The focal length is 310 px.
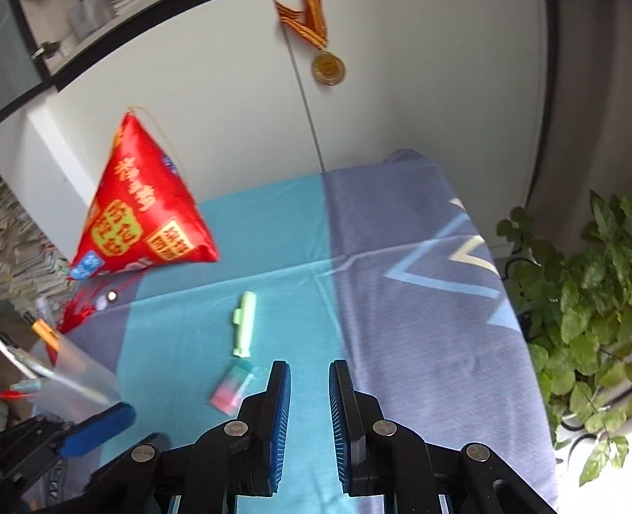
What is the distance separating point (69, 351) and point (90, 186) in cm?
57.5

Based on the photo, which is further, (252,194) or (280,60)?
(280,60)

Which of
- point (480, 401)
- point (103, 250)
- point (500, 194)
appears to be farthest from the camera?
point (500, 194)

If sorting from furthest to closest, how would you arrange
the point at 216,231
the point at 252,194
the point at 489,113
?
the point at 489,113, the point at 252,194, the point at 216,231

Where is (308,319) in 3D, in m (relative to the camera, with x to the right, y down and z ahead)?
(-0.007, 0.055, 0.270)

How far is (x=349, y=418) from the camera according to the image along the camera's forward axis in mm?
79

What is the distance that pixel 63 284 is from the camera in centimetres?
91.0

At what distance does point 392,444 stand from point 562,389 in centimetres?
49.8

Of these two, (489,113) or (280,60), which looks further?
(489,113)

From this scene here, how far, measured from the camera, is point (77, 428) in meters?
0.12

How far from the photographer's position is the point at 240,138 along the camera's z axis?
585mm

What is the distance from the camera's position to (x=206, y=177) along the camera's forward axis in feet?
2.11

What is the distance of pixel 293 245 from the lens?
339mm

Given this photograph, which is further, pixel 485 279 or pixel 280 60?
pixel 280 60

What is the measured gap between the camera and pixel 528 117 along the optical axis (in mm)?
531

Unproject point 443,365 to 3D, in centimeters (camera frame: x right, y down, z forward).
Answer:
(10.0, 8.2, 21.4)

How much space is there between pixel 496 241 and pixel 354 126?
562 mm

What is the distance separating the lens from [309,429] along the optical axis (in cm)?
20.2

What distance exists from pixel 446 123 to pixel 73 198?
861mm

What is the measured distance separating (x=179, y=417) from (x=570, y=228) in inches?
33.90

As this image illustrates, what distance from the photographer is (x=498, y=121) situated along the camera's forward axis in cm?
55.1

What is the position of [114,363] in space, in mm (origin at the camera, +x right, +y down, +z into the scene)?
(-232, 116, 282)

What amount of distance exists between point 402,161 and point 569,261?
292 mm
